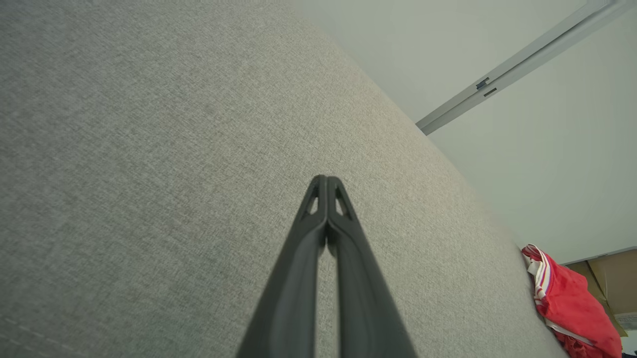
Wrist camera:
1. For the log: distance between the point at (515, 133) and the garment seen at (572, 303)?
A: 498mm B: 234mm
A
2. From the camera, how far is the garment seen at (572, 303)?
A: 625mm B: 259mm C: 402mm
C
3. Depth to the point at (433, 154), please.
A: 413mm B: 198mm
A
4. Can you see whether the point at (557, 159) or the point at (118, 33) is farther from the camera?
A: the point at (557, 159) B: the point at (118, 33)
A
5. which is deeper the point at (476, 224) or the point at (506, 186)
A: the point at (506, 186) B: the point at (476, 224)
A
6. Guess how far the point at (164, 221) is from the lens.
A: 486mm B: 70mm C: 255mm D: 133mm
D
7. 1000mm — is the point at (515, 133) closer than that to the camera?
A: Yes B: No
A
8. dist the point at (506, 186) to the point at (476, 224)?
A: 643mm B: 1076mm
A
